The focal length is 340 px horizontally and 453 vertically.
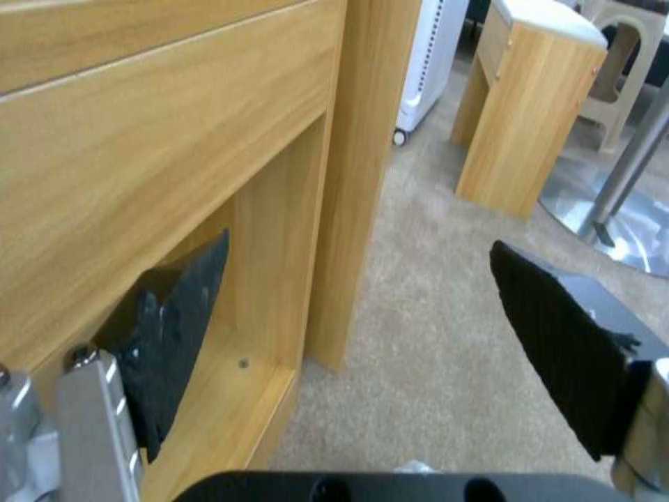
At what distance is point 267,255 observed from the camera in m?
0.422

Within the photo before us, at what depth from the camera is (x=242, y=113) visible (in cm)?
20.4

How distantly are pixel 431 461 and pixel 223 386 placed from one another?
13.38 inches

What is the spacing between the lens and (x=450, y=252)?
0.930 m

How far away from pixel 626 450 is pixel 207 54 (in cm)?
19.1

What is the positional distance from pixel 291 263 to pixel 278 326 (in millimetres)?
88

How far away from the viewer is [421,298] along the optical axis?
31.27 inches

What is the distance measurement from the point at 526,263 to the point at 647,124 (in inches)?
55.69

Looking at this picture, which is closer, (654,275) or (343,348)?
(343,348)

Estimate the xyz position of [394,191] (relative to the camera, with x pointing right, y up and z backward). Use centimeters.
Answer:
(19.7, 15.0, -108.1)

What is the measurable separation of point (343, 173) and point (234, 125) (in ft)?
0.803

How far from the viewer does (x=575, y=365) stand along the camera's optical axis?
0.291ft

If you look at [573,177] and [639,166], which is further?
[573,177]

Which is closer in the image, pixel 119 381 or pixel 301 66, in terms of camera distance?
pixel 119 381

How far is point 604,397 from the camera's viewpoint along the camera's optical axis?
8.0cm

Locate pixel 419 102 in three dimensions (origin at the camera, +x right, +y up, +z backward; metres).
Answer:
(0.300, 0.398, -1.176)

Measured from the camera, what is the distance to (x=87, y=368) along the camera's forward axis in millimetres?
70

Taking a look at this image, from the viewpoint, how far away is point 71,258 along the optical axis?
5.01 inches

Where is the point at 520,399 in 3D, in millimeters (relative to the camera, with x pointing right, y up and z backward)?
(369, -214, -659)

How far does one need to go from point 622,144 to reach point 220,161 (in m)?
2.093

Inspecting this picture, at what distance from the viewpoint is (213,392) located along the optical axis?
0.445 m

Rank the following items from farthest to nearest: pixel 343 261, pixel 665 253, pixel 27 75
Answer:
pixel 665 253, pixel 343 261, pixel 27 75

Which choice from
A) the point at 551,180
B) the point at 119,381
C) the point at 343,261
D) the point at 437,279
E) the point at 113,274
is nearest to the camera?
the point at 119,381
